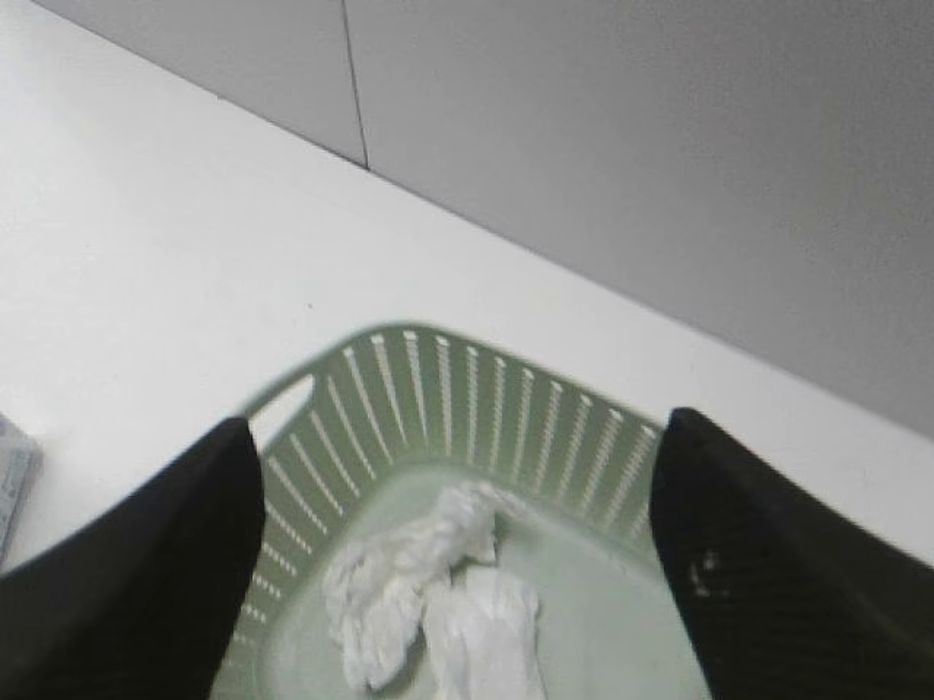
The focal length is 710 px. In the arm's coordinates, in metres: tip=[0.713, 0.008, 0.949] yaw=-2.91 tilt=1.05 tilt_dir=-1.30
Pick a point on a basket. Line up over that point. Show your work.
Basket: at (416, 409)
Going straight down, the gripper lands at: (486, 669)
Offset right in the image ≈ -0.022 m
Offset up in the image ≈ 0.083 m
Image right, in the arm's axes = (cos(yaw), sin(yaw)) = (cos(-2.91), sin(-2.91)) = (-0.973, -0.230)
Image up, in the arm's axes = (-sin(yaw), cos(yaw)) = (0.230, -0.973)
Move = offset right · image right + offset up · image up = -0.022 · (-0.973, -0.230) + 0.083 · (0.230, -0.973) = (0.040, -0.076) m
New position = tip + move = (0.713, 0.008) + (0.040, -0.076) = (0.753, -0.068) m
Distance to move = √(0.040² + (-0.076)²) = 0.086 m
Lined up before moving (within 0.02 m)? 0.086 ≥ 0.02, so no
